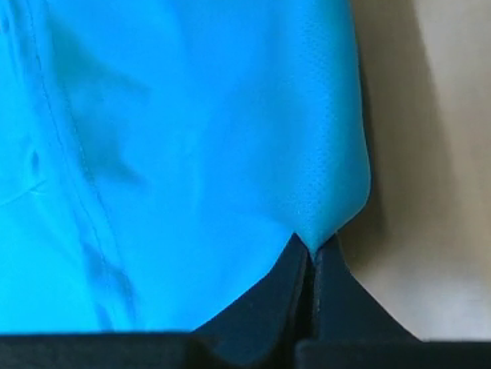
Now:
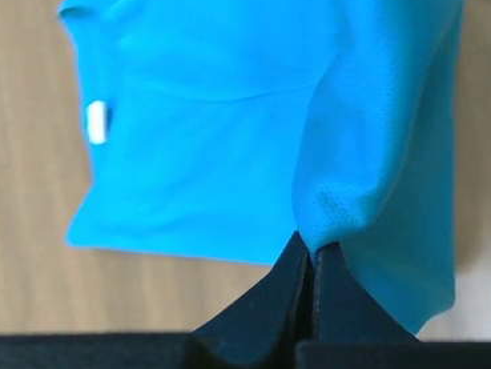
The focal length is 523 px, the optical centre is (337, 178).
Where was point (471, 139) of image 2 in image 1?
hidden
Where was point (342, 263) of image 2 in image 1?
on the gripper
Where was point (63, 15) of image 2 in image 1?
out of view
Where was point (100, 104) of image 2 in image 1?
out of view
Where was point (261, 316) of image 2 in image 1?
on the gripper
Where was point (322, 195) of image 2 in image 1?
moved
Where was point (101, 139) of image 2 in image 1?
out of view
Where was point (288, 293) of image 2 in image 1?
on the gripper
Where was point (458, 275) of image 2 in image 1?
hidden
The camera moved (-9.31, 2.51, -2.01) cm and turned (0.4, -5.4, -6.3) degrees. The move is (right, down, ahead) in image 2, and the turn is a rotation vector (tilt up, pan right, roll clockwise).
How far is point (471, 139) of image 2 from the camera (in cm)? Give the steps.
Match in image 1: hidden, so can't triangulate
Estimated depth ≈ 25.5 cm
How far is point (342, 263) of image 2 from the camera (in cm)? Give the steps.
Match in image 1: it moves with the camera, so can't triangulate
Estimated depth ≈ 11.7 cm
